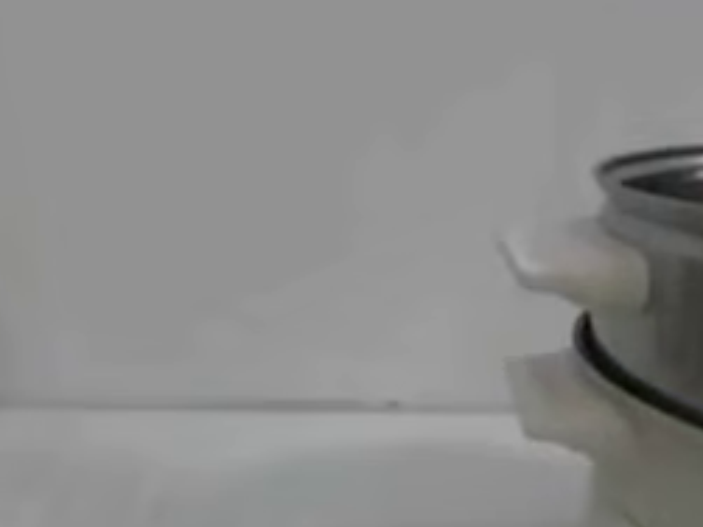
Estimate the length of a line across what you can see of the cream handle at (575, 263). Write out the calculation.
Actual size ≈ 5.0 cm
Endpoints: (508, 263), (645, 263)
Size in the image = 645 − 508 = 137 px
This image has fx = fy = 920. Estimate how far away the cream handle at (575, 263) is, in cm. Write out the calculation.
Distance = focal length × actual size / size in the image = 920 × 5.0 / 137 = 33.6 cm
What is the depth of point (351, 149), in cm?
66.1
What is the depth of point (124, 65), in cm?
65.6
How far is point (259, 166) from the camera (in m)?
0.671
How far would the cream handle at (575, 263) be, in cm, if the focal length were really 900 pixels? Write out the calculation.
Distance = focal length × actual size / size in the image = 900 × 5.0 / 137 = 32.8 cm
